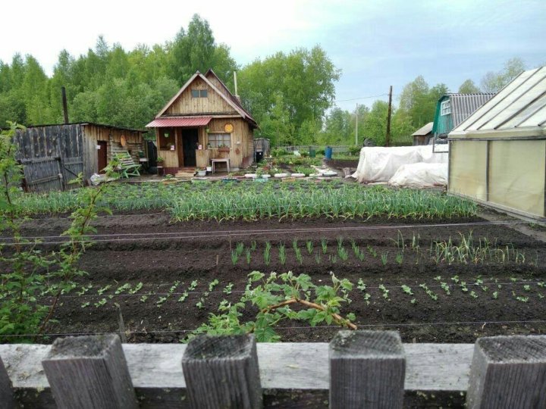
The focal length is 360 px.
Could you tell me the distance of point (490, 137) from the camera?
7.41m

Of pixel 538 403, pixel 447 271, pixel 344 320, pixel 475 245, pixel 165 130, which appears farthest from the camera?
pixel 165 130

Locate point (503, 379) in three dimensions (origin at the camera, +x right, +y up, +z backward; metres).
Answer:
(0.47, -0.36, -0.75)

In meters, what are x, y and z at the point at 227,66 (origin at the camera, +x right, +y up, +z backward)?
(-5.82, 17.57, -46.12)

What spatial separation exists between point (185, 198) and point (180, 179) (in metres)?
8.33

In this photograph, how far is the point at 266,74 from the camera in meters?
53.1

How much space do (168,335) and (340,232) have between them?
3.49 m

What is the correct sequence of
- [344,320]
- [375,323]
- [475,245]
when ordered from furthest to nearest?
[475,245] > [375,323] > [344,320]

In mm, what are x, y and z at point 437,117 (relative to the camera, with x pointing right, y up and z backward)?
(12667, 6727, -27906)

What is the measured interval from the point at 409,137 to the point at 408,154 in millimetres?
30945

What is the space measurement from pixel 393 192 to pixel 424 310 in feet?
15.9

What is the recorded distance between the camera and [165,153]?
64.1ft

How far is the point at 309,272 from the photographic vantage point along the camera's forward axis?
14.5 ft

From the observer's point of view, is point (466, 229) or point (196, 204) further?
point (196, 204)

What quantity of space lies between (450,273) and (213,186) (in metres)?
8.62

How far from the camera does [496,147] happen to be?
7.33 m

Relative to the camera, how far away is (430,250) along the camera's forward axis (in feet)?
16.5

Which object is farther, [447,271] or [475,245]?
[475,245]

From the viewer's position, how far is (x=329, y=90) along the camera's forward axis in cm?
5253

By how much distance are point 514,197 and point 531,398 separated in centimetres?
717

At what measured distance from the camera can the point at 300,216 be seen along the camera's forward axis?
694 cm

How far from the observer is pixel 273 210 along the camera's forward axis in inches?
281

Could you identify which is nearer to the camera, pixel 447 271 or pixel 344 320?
pixel 344 320
